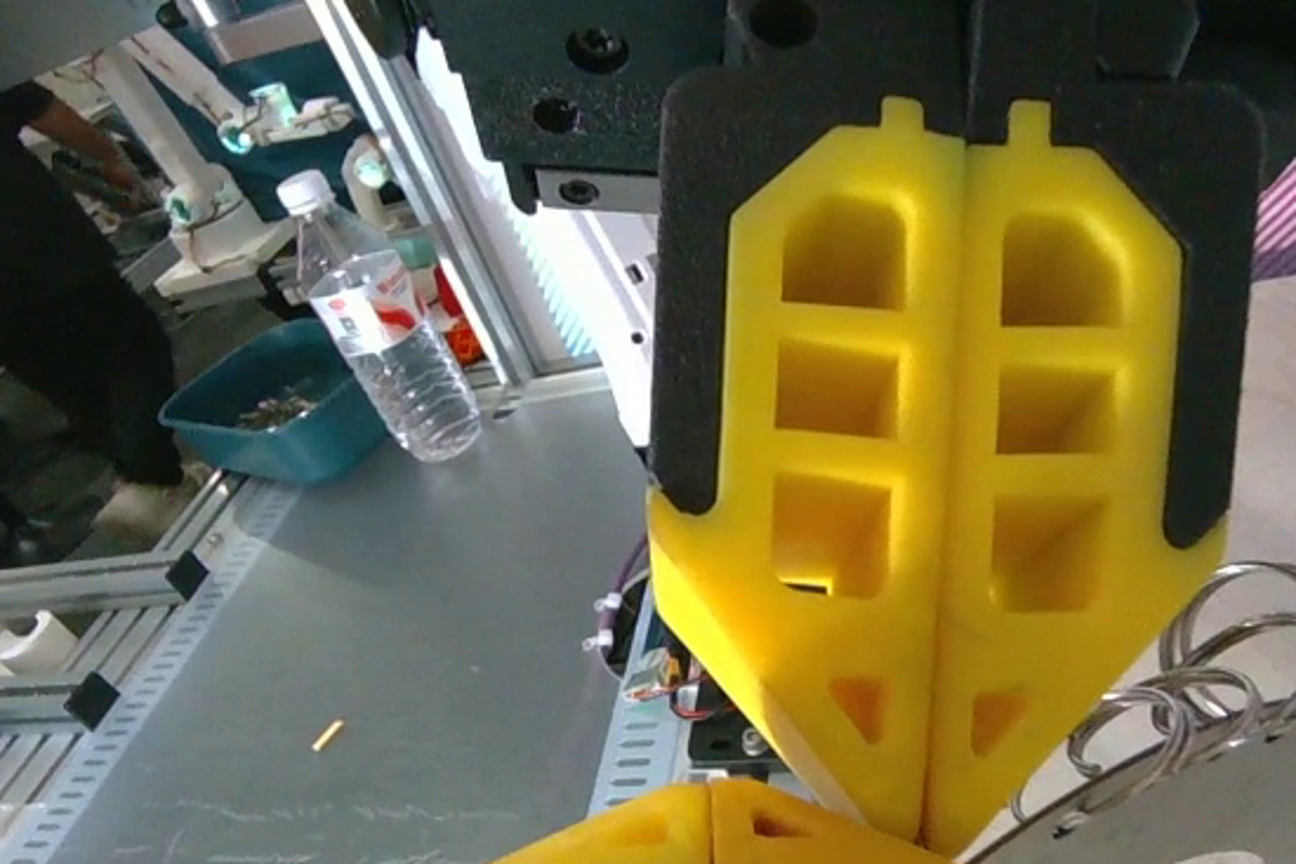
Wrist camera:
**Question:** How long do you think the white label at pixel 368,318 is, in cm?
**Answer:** 6.4cm.

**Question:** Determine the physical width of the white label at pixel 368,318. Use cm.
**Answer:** Probably around 4.5cm.

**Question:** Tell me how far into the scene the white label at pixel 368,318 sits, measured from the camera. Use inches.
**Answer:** Roughly 25.6in.

